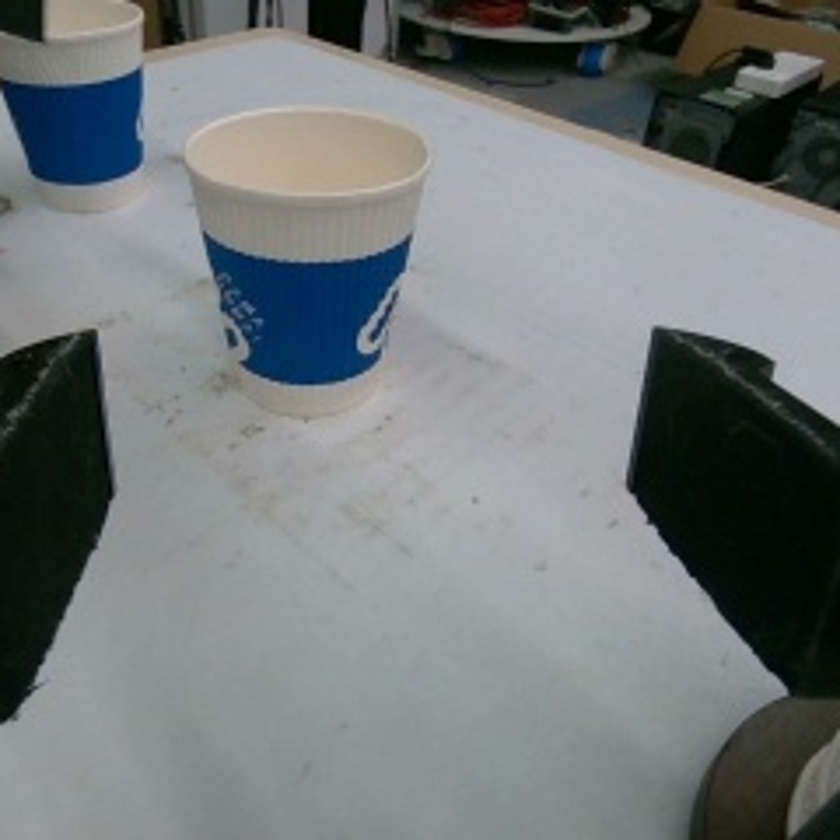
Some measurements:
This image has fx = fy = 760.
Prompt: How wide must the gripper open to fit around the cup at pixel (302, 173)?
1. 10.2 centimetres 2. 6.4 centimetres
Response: 2

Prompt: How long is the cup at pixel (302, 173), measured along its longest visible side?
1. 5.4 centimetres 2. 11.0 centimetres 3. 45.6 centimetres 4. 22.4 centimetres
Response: 2

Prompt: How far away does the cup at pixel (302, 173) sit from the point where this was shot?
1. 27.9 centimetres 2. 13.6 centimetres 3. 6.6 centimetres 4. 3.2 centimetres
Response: 1

